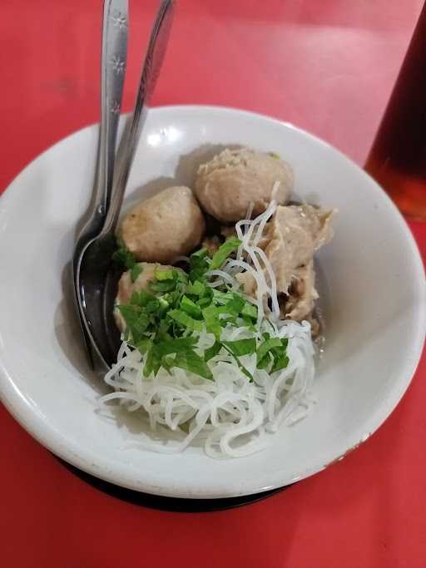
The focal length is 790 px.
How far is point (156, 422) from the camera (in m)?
0.325
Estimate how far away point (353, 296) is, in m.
0.365
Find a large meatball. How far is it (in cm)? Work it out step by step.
Pixel: (241, 183)
Opposite edges: (195, 192), (292, 173)
Span in pixels = sqrt((292 - 195)**2 + (192 - 173)**2) = 99 px
Physical span ~ 4.5 cm
Distance from the camera = focal length * physical span / span in pixels = 790 * 4.5 / 99 = 35.9 cm
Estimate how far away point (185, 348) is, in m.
0.316
